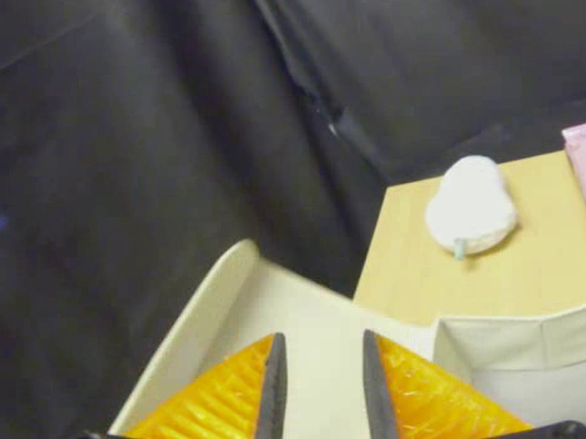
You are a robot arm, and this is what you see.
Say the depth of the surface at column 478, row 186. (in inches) 21.7
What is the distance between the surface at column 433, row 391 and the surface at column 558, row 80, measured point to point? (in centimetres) 83.5
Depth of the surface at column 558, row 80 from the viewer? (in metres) 0.662
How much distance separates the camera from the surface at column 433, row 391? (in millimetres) 99
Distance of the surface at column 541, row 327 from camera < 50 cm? Yep
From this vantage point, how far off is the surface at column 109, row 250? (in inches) 17.8
